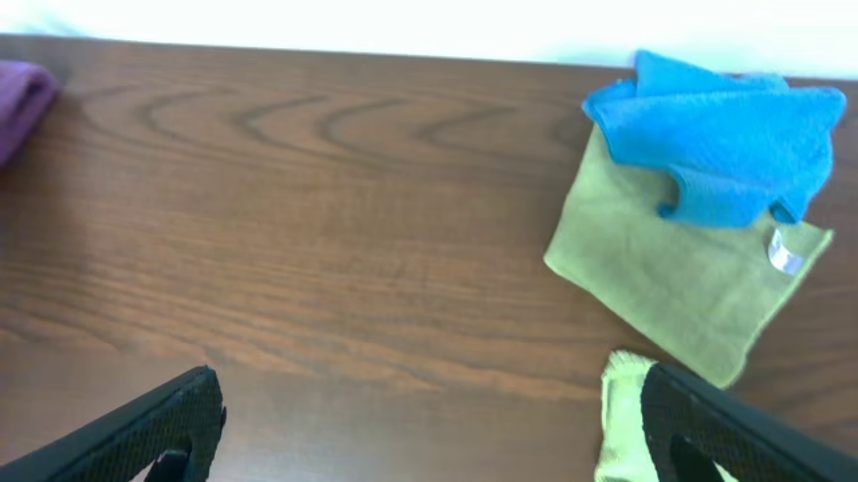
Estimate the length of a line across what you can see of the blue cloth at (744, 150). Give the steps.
Actual size ~ 19.9 cm
Opposite edges: (599, 124), (831, 167)
Size in pixels = sqrt((831 - 599)**2 + (167 - 124)**2) = 236 px
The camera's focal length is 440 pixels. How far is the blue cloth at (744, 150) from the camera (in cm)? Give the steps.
Distance = focal length * actual size / size in pixels = 440 * 19.9 / 236 = 37.1 cm
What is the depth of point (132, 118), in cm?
47.0
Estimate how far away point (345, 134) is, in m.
0.449
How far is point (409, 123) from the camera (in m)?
0.450
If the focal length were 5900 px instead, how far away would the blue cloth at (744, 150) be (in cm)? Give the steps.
Distance = focal length * actual size / size in pixels = 5900 * 19.9 / 236 = 497.5 cm
